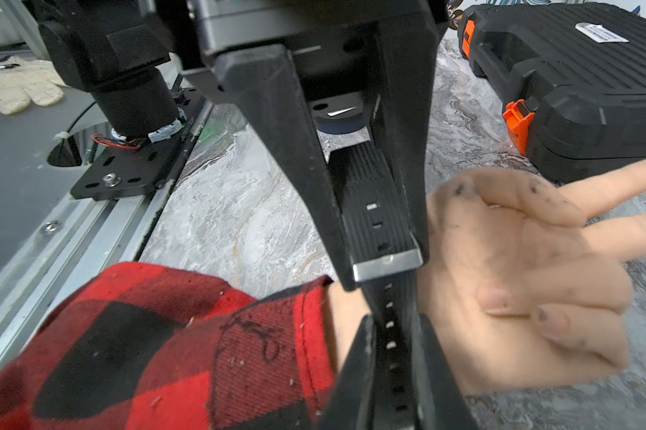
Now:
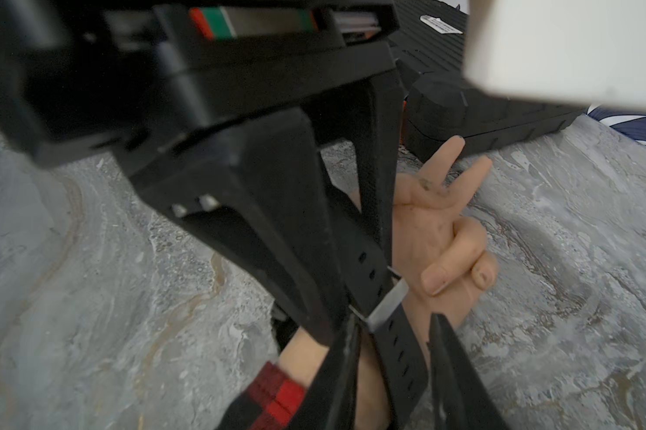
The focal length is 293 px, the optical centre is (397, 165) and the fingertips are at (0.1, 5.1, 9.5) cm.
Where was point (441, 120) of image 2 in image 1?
[569, 135]
